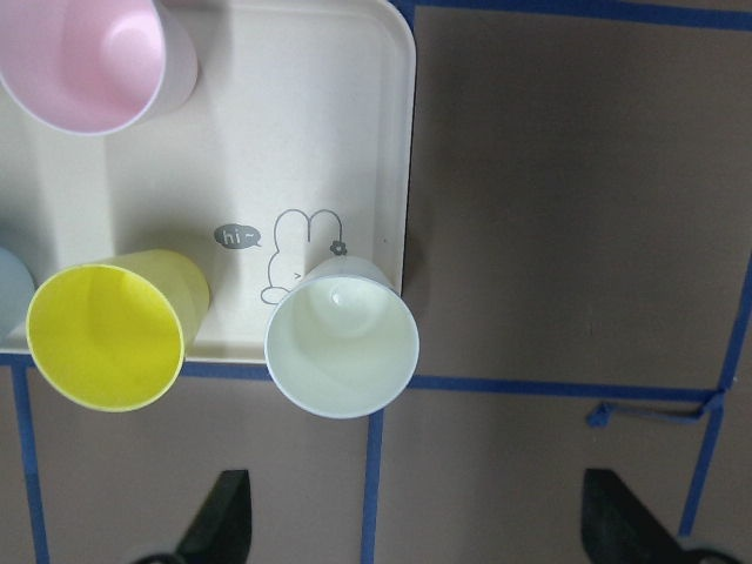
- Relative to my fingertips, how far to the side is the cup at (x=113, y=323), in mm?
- From here, 167 millimetres to the left.
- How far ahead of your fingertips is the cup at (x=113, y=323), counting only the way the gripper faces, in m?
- The cup at (x=113, y=323): 0.156 metres.
